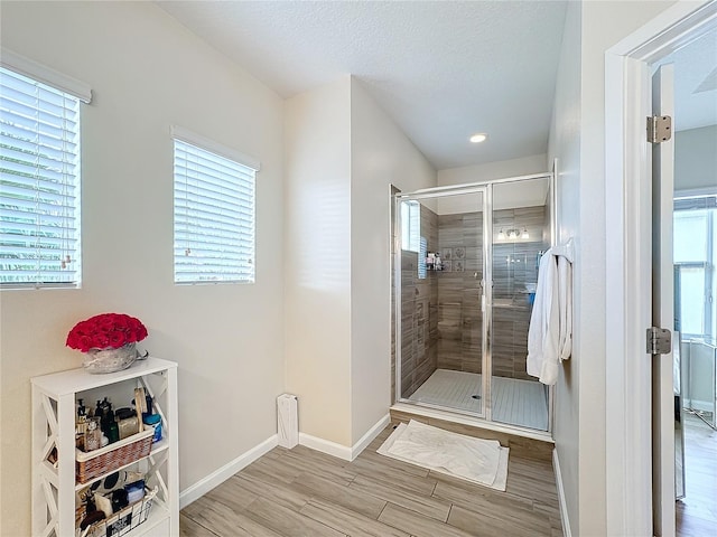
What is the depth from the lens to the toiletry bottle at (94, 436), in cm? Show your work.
Edges: (92, 417), (94, 450)
Physical size parallel to the image plane ~ 13.0 cm
Apparent size = sqrt((94 - 92)**2 + (450 - 417)**2) = 33 px
Focal length ~ 300 px
Depth = focal length * physical size / apparent size = 300 * 13.0 / 33 = 118.2 cm
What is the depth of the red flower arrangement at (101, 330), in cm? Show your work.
Edges: (65, 339), (147, 330)
Physical size parallel to the image plane ~ 33.5 cm
Apparent size = sqrt((147 - 65)**2 + (339 - 330)**2) = 82 px
Depth = focal length * physical size / apparent size = 300 * 33.5 / 82 = 122.6 cm
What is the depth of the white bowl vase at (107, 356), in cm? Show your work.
Edges: (83, 363), (137, 355)
Physical size parallel to the image plane ~ 23.1 cm
Apparent size = sqrt((137 - 83)**2 + (363 - 355)**2) = 55 px
Depth = focal length * physical size / apparent size = 300 * 23.1 / 55 = 126.0 cm
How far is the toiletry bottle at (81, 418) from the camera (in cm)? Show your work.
Edges: (81, 398), (81, 434)
Physical size parallel to the image plane ~ 14.2 cm
Apparent size = 434 - 398 = 36 px
Depth = focal length * physical size / apparent size = 300 * 14.2 / 36 = 118.3 cm
